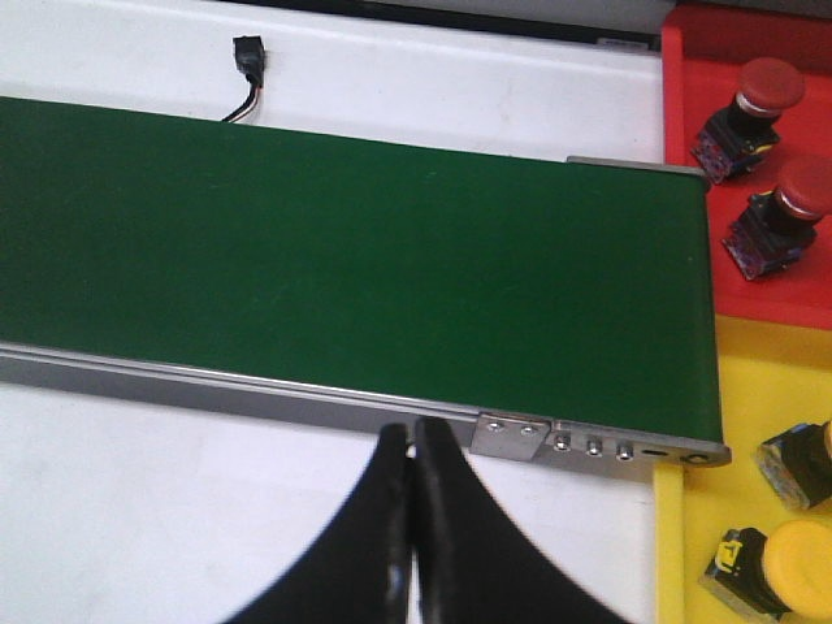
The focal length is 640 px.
In the left-right direction, the yellow tray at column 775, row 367 is displaced from the claw by 8.1 in right.
With respect to the gripper tips, the lateral displacement of the yellow button at column 798, row 549 is 6.0 in right.
In the gripper frame, the vertical correction needed to align with the red mushroom-head button at column 772, row 85 is 2.2 in up.
In the wrist view, the vertical jog that puts the tool tip in line with the yellow button at column 798, row 549 is 4.5 in down.
Counting only the direction the gripper points, the yellow tray is ahead of the jaw tips by 9.4 in.
The red mushroom-head button at column 772, row 85 lies to the gripper's right.
